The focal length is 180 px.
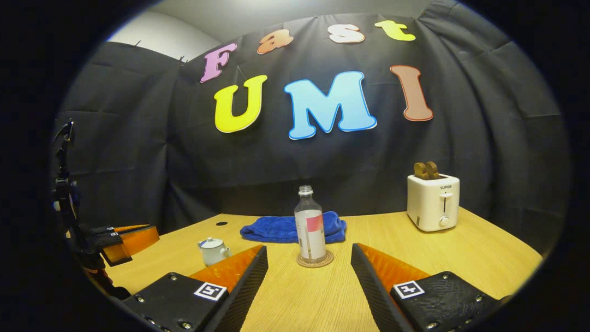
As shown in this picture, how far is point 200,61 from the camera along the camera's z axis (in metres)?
0.84

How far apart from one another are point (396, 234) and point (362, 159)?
0.32 meters

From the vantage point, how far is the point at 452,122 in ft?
1.52

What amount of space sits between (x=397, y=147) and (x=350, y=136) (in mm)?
181

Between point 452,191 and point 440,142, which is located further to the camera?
point 440,142

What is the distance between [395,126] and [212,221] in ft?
2.88

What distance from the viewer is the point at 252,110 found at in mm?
709

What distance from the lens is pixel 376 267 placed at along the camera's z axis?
8.9cm

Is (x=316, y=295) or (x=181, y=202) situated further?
(x=181, y=202)

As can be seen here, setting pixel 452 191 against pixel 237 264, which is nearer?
pixel 237 264

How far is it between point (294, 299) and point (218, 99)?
0.95m

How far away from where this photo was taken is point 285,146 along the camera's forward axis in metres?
0.68

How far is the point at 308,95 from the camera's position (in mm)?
653

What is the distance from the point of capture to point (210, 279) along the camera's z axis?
75 millimetres

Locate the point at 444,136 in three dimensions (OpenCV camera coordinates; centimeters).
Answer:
(57.2, -14.2, 47.9)

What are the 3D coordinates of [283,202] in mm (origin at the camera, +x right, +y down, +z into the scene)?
(-48, 168, 684)

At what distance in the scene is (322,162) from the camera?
63.1 centimetres

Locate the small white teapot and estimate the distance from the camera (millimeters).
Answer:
(213, 251), 292 millimeters
